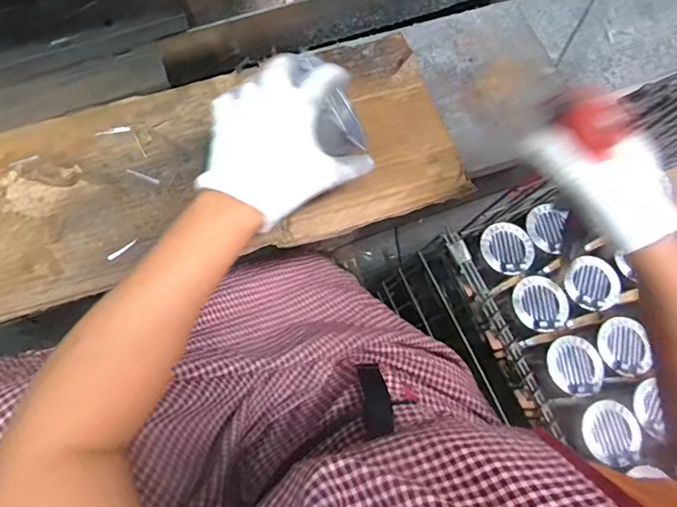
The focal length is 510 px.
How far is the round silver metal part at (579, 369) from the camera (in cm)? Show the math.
Edges: (574, 335), (574, 396)
True span ≈ 9.0 cm
Span in the image = 396 − 335 = 61 px
Depth = focal length × true span ÷ span in the image = 510 × 9.0 ÷ 61 = 75.2 cm
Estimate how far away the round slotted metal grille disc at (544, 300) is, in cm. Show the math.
Edges: (511, 303), (569, 303)
True span ≈ 8.8 cm
Span in the image = 569 − 511 = 58 px
Depth = focal length × true span ÷ span in the image = 510 × 8.8 ÷ 58 = 77.4 cm
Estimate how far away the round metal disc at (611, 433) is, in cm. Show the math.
Edges: (611, 399), (612, 467)
True span ≈ 9.8 cm
Span in the image = √((612 − 611)² + (467 − 399)²) = 68 px
Depth = focal length × true span ÷ span in the image = 510 × 9.8 ÷ 68 = 73.5 cm
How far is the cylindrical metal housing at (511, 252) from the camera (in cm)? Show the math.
Edges: (479, 249), (534, 249)
True span ≈ 8.9 cm
Span in the image = 534 − 479 = 55 px
Depth = focal length × true span ÷ span in the image = 510 × 8.9 ÷ 55 = 82.5 cm
